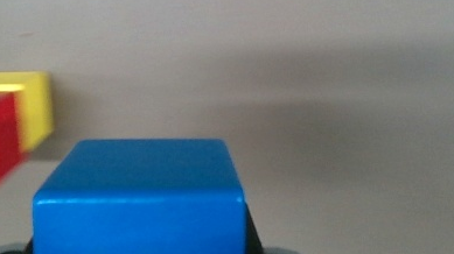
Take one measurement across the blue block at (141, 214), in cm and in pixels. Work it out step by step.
Real size ≈ 5.2 cm
Edges: (33, 217), (244, 212)
Apparent size = √((244 - 33)² + (217 - 212)²) = 211 px
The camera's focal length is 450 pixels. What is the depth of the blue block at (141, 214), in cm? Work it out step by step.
Distance = focal length × real size / apparent size = 450 × 5.2 / 211 = 11.1 cm
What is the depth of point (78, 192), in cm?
11.0
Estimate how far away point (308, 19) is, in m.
0.330
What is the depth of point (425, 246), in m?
0.352
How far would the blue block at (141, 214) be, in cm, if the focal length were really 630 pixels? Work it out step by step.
Distance = focal length × real size / apparent size = 630 × 5.2 / 211 = 15.5 cm
